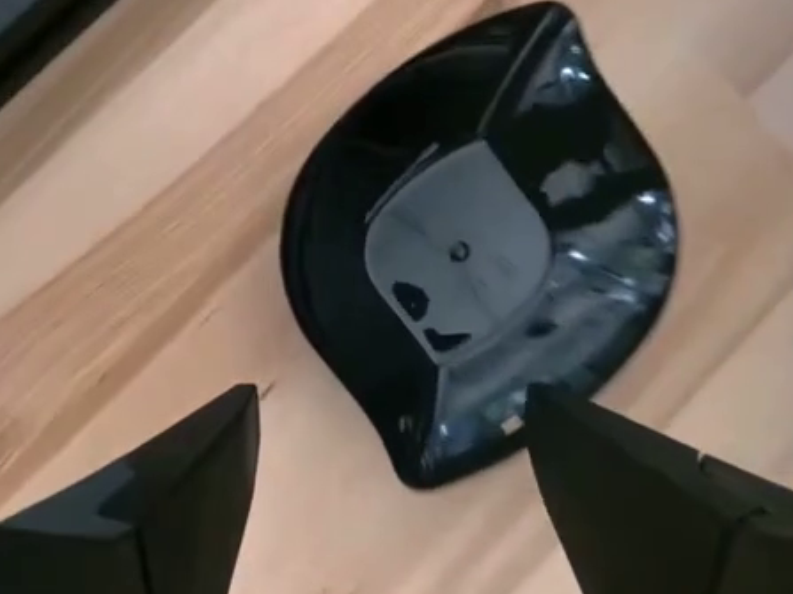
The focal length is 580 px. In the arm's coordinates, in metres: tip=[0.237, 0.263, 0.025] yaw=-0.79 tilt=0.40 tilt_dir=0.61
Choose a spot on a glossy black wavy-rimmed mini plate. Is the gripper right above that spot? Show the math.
Glossy black wavy-rimmed mini plate: pixel (479, 231)
Where the gripper would land: (384, 402)
Offset right in the image ≈ 0.024 m
Offset up in the image ≈ 0.040 m
Image right, in the arm's axes = (cos(yaw), sin(yaw)) = (cos(-0.79), sin(-0.79)) = (0.704, -0.710)
Image up, in the arm's axes = (-sin(yaw), cos(yaw)) = (0.710, 0.704)
Move = offset right * image right + offset up * image up = 0.024 * (0.704, -0.710) + 0.040 * (0.710, 0.704) = (0.045, 0.011) m
Goal = tip + move = (0.237, 0.263) + (0.045, 0.011) = (0.282, 0.274) m
Distance to move = sqrt(0.045^2 + 0.011^2) = 0.046 m
Lined up (within 0.02 m)? 0.046 >= 0.02, so no
